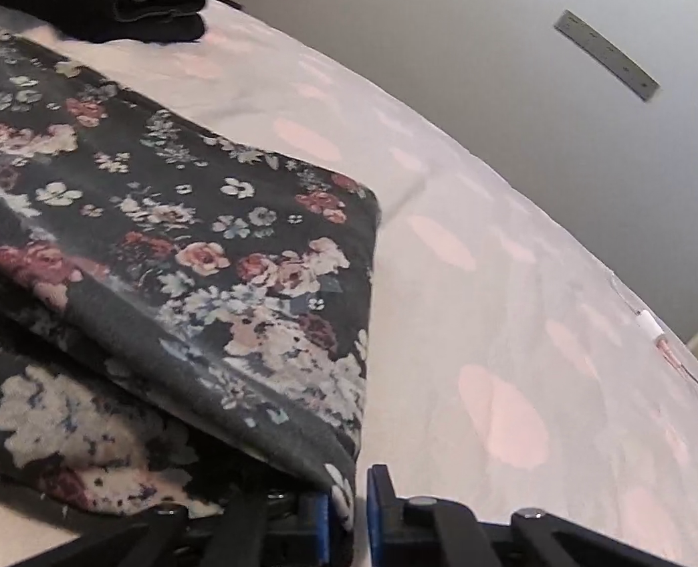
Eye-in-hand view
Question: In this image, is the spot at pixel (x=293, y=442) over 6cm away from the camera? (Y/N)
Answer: Y.

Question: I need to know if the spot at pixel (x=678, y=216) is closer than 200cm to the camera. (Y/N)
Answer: Y.

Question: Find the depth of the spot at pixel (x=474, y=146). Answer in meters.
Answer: Around 1.70m.

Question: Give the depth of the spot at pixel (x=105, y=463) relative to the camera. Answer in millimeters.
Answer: Its depth is about 106mm.

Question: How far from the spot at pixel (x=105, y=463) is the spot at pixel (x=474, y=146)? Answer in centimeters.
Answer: Roughly 175cm in a straight line.

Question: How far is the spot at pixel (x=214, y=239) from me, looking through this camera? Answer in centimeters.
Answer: It's roughly 19cm from the lens.

